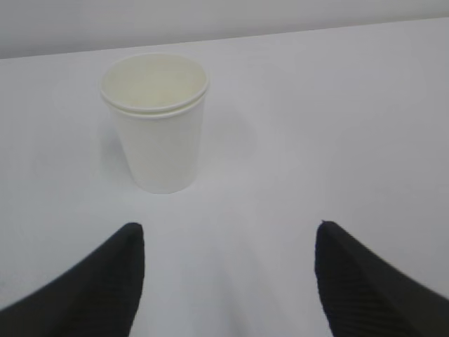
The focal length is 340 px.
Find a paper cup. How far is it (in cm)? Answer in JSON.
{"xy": [153, 93], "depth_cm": 25.2}
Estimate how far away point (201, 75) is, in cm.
23.4
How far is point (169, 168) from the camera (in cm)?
24.2
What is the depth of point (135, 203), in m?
0.25
